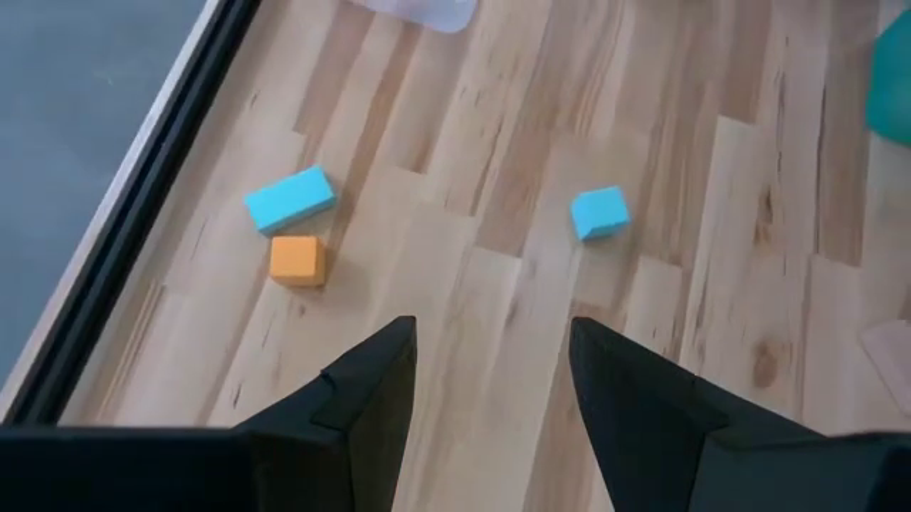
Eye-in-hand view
To line up with the orange block near (299,251), the gripper must shift left.
The scene depth at the small teal block near (299,196) is 34.4 centimeters.
With respect to the fingers, the small teal block near (299,196) is located on the left.
